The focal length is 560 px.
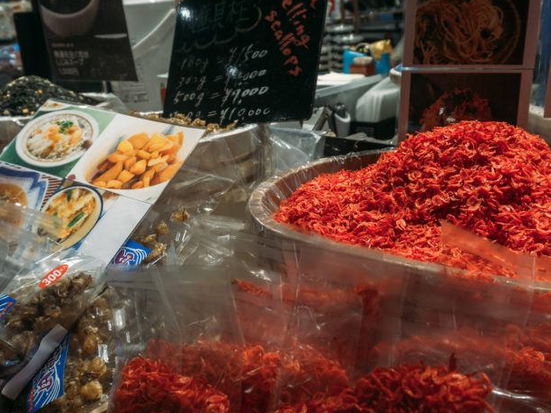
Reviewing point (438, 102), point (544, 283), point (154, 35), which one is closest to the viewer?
point (544, 283)

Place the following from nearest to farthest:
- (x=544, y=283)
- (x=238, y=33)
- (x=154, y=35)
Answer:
(x=544, y=283) < (x=238, y=33) < (x=154, y=35)

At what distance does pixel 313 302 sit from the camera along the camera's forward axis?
0.73 meters

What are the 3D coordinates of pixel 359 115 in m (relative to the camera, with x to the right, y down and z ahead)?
(0.41, -0.43, 2.71)

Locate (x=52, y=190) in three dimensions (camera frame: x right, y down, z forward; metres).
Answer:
(-0.52, -0.04, 1.39)

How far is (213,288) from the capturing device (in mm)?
796

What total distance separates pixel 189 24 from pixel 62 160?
56 centimetres

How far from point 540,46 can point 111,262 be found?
104cm

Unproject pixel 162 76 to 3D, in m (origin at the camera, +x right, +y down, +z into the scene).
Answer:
(-0.45, -0.53, 2.39)

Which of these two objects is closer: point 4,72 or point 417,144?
point 417,144

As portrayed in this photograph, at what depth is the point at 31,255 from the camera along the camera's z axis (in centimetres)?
122

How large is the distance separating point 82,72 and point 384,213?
1.60 metres

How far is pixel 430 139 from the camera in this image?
41.3 inches

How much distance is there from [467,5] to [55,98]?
1.33 metres

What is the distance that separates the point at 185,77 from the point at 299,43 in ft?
1.44

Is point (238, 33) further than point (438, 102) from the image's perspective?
Yes

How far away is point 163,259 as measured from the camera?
3.98 ft

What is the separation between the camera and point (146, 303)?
2.71ft

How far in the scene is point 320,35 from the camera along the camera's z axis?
136 centimetres

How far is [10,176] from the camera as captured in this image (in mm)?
1472

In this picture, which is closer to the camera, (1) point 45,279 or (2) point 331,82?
(1) point 45,279

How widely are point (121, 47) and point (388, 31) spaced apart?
5.49 meters

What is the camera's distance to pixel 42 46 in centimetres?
271
